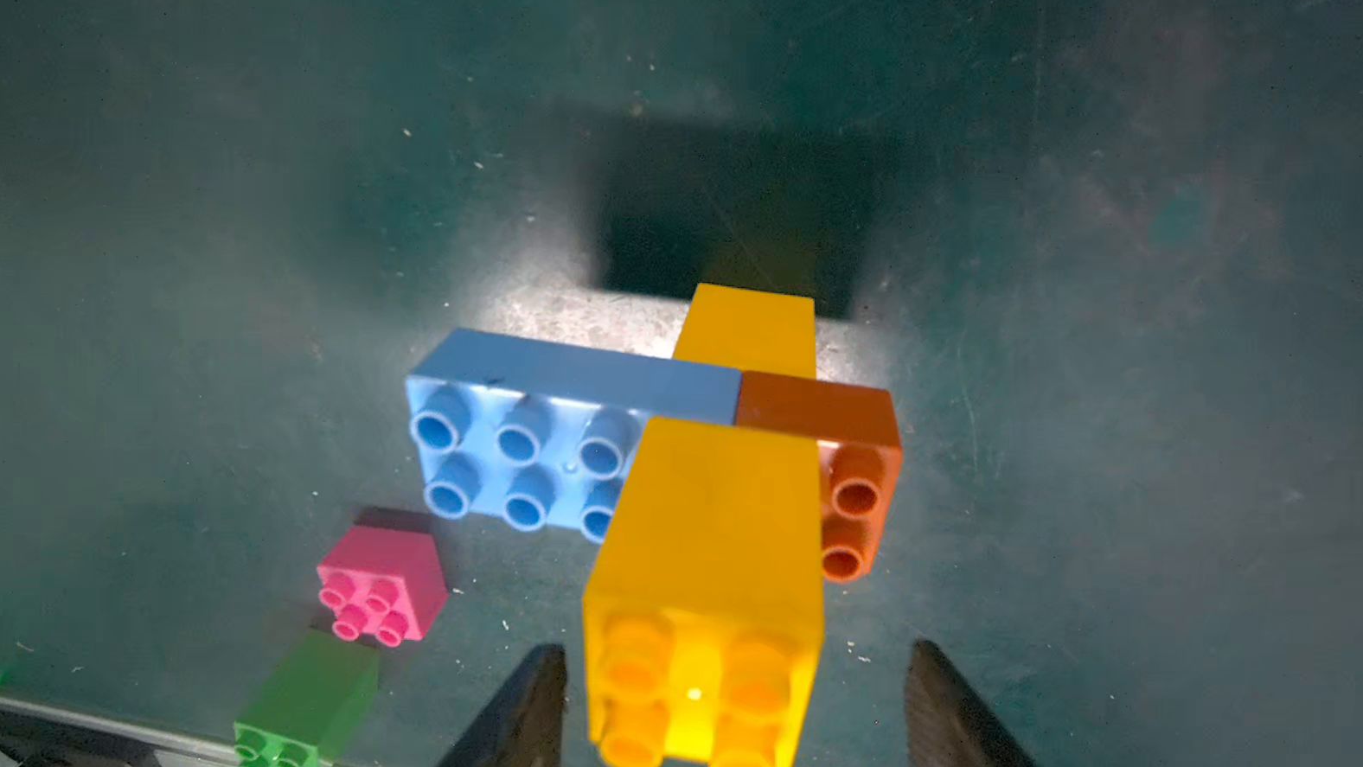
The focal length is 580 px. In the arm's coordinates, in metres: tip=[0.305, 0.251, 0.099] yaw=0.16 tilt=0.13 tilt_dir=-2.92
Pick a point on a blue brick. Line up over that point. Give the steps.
Blue brick: pixel (528, 415)
Going straight down, the gripper lands at: (717, 684)
Offset right in the image ≈ -0.039 m
Offset up in the image ≈ 0.030 m
Image right, in the arm's axes = (cos(yaw), sin(yaw)) = (cos(0.16), sin(0.16)) = (0.987, 0.159)
Image up, in the arm's axes = (-sin(yaw), cos(yaw)) = (-0.159, 0.987)
Move = offset right × image right + offset up × image up = -0.039 × (0.987, 0.159) + 0.030 × (-0.159, 0.987) = (-0.043, 0.023) m
Target = tip + move = (0.305, 0.251) + (-0.043, 0.023) = (0.262, 0.274) m
Length of the move = √((-0.043)² + 0.023²) = 0.049 m
Lined up already (within 0.02 m)? 0.049 ≥ 0.02, so no
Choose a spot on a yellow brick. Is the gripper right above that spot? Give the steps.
Yellow brick: pixel (701, 595)
Going straight down, the gripper lands at: (717, 684)
Offset right in the image ≈ -0.001 m
Offset up in the image ≈ 0.026 m
Image right, in the arm's axes = (cos(yaw), sin(yaw)) = (cos(0.16), sin(0.16)) = (0.987, 0.159)
Image up, in the arm's axes = (-sin(yaw), cos(yaw)) = (-0.159, 0.987)
Move = offset right × image right + offset up × image up = -0.001 × (0.987, 0.159) + 0.026 × (-0.159, 0.987) = (-0.005, 0.026) m
Target = tip + move = (0.305, 0.251) + (-0.005, 0.026) = (0.300, 0.277) m
Length of the move = √((-0.005)² + 0.026²) = 0.026 m
Lined up (within 0.02 m)? 0.026 ≥ 0.02, so no
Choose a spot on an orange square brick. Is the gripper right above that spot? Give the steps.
Orange square brick: pixel (840, 415)
Going straight down, the gripper lands at: (717, 684)
Offset right in the image ≈ 0.019 m
Offset up in the image ≈ 0.029 m
Image right, in the arm's axes = (cos(yaw), sin(yaw)) = (cos(0.16), sin(0.16)) = (0.987, 0.159)
Image up, in the arm's axes = (-sin(yaw), cos(yaw)) = (-0.159, 0.987)
Move = offset right × image right + offset up × image up = 0.019 × (0.987, 0.159) + 0.029 × (-0.159, 0.987) = (0.014, 0.032) m
Target = tip + move = (0.305, 0.251) + (0.014, 0.032) = (0.319, 0.283) m
Length of the move = √(0.014² + 0.032²) = 0.035 m
Lined up (within 0.02 m)? 0.035 ≥ 0.02, so no
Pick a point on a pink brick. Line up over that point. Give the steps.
Pink brick: pixel (379, 573)
Going straight down, the gripper lands at: (717, 684)
Offset right in the image ≈ -0.127 m
Offset up in the image ≈ -0.068 m (as if seen from straight overhead; perspective puts the point's pixel above the landing spot)
Image right, in the arm's axes = (cos(yaw), sin(yaw)) = (cos(0.16), sin(0.16)) = (0.987, 0.159)
Image up, in the arm's axes = (-sin(yaw), cos(yaw)) = (-0.159, 0.987)
Move = offset right × image right + offset up × image up = -0.127 × (0.987, 0.159) + (-0.068) × (-0.159, 0.987) = (-0.115, -0.087) m
Target = tip + move = (0.305, 0.251) + (-0.115, -0.087) = (0.190, 0.164) m
Length of the move = √((-0.115)² + (-0.087)²) = 0.144 m
Lined up already (within 0.02 m)? 0.144 ≥ 0.02, so no
